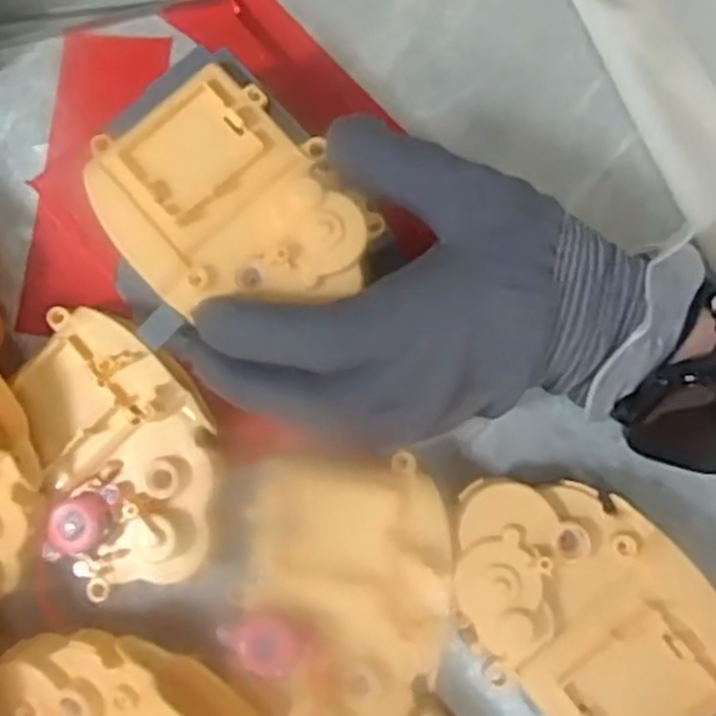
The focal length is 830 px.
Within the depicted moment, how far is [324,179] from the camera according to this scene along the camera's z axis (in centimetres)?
27.5

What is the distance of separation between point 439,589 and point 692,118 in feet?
0.655

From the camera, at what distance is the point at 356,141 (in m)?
0.266

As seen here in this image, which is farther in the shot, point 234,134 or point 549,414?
point 549,414

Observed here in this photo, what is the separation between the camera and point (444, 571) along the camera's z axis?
0.288m

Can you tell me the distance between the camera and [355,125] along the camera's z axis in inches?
10.56

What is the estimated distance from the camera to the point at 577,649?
292mm

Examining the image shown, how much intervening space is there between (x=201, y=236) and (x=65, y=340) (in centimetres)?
7.0

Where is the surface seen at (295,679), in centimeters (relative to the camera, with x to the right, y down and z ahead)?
(-2.2, 10.4, 28.7)

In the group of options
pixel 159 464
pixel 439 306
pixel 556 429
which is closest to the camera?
pixel 439 306

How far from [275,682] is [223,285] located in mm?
131

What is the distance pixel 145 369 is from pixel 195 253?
51mm

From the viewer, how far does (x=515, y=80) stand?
0.335m

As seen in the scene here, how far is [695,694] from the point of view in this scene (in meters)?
0.294

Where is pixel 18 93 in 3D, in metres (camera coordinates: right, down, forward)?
(-0.146, -0.114, 0.334)

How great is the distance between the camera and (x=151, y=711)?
0.270m

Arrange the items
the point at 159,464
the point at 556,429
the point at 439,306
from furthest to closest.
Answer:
the point at 556,429 → the point at 159,464 → the point at 439,306

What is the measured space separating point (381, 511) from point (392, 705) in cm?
6.1

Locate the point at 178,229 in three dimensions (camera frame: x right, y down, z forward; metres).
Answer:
(-0.060, -0.043, 0.270)

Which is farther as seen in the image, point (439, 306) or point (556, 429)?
point (556, 429)

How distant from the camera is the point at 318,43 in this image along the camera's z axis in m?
0.335

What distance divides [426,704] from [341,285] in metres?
0.142

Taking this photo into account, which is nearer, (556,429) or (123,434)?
(123,434)
